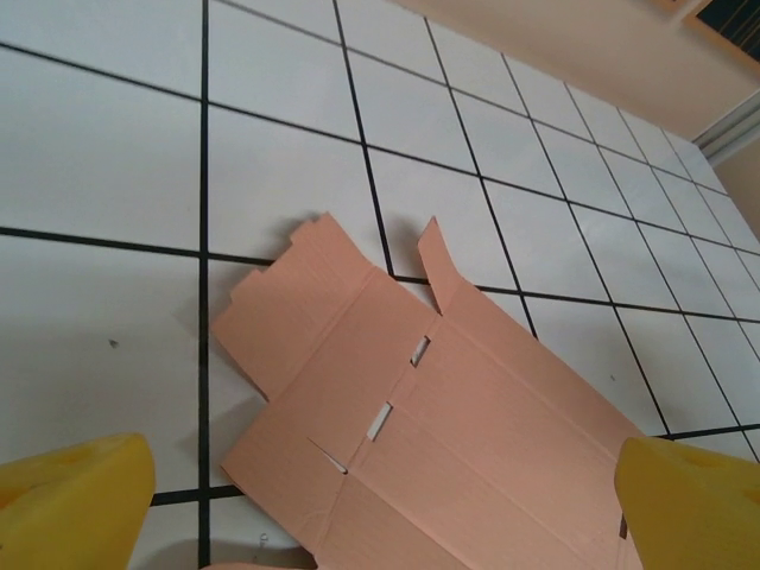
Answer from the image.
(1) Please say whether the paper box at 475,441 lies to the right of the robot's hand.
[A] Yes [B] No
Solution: [A] Yes
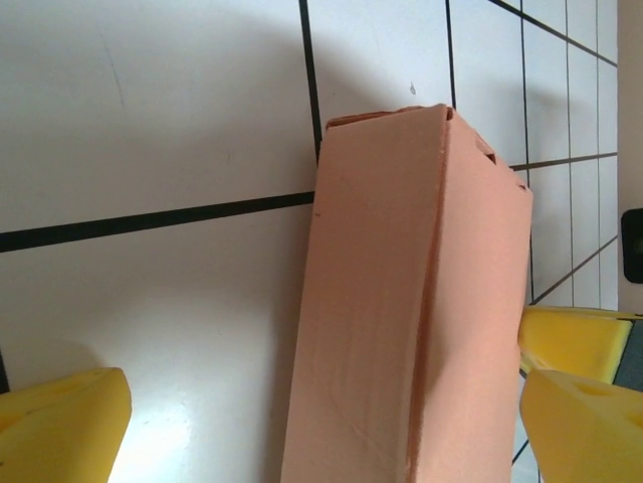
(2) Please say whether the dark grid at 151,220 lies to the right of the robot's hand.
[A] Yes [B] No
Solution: [B] No
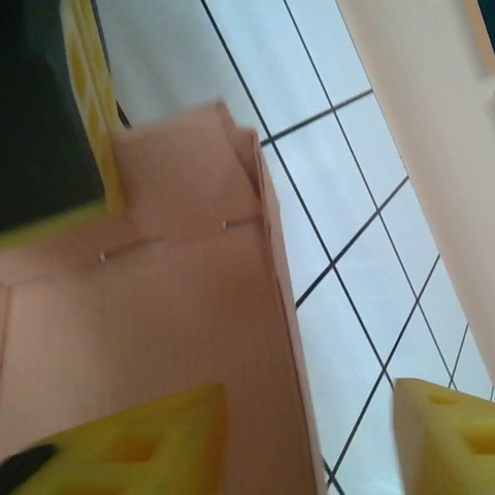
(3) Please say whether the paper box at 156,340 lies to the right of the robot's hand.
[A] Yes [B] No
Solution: [B] No
